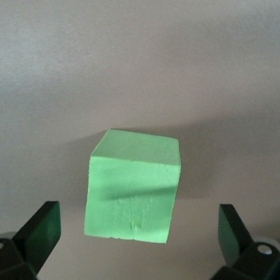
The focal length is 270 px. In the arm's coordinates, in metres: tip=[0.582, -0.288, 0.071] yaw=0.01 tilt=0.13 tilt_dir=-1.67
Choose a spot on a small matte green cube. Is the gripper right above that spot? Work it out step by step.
Small matte green cube: at (133, 186)
Where the gripper would land: (142, 202)
Gap right in the picture ≈ -0.004 m
Gap up in the picture ≈ 0.012 m
Picture right, in the arm's axes = (cos(yaw), sin(yaw)) = (cos(0.01), sin(0.01)) = (1.000, 0.010)
Picture up, in the arm's axes = (-sin(yaw), cos(yaw)) = (-0.010, 1.000)
Move = gap right × picture right + gap up × picture up = -0.004 × (1.000, 0.010) + 0.012 × (-0.010, 1.000) = (-0.004, 0.012) m
Goal = tip + move = (0.582, -0.288) + (-0.004, 0.012) = (0.578, -0.276) m
Length of the move = √((-0.004)² + 0.012²) = 0.013 m
Lined up (within 0.02 m)? 0.013 < 0.02, so yes
